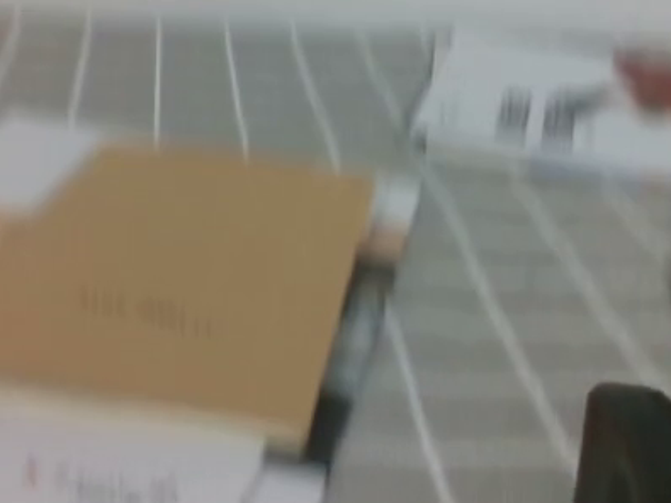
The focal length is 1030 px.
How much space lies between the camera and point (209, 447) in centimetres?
33.0

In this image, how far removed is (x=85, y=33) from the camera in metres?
0.694

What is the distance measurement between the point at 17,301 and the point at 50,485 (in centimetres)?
8.7

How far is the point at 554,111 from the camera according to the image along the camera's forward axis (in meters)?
0.636

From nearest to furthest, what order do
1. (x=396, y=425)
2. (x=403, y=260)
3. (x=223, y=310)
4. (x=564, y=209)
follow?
(x=396, y=425) < (x=223, y=310) < (x=403, y=260) < (x=564, y=209)

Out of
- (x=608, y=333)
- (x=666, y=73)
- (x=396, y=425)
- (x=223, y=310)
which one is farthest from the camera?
(x=666, y=73)

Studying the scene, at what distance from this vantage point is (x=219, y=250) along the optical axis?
16.70 inches

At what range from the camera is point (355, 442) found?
34.9cm

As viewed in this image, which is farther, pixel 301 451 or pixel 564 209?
pixel 564 209

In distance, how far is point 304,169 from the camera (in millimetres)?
503

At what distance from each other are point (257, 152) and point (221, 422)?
242 mm

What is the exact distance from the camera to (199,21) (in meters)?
0.732

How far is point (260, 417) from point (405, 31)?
1.563ft

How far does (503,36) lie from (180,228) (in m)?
0.401

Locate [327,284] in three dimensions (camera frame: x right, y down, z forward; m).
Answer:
(-0.003, 0.013, 0.412)

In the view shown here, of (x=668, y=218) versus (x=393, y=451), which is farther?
(x=668, y=218)

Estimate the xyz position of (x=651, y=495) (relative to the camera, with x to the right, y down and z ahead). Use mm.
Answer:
(26, 20, 88)

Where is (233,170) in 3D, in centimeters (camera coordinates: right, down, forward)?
(-4.9, -3.9, 49.2)

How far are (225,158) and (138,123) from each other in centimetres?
9.2

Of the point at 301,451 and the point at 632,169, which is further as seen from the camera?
the point at 632,169

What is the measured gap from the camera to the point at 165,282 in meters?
0.397

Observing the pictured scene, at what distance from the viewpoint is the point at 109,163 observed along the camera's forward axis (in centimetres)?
48.8

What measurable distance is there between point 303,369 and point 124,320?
0.224 ft
